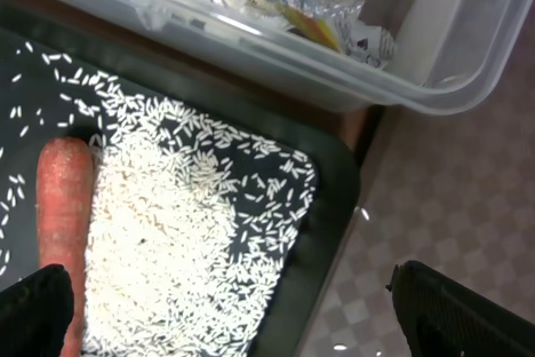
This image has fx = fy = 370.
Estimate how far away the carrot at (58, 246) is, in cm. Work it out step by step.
Real size ≈ 2.2 cm
Edge pixels: (39, 245), (84, 248)
Size in the image = √((84 - 39)² + (248 - 245)²) = 45 px
Depth = focal length × real size / size in the image = 370 × 2.2 / 45 = 18.1 cm
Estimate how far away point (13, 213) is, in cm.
20.8
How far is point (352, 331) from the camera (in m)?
0.210
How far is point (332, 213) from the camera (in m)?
0.211
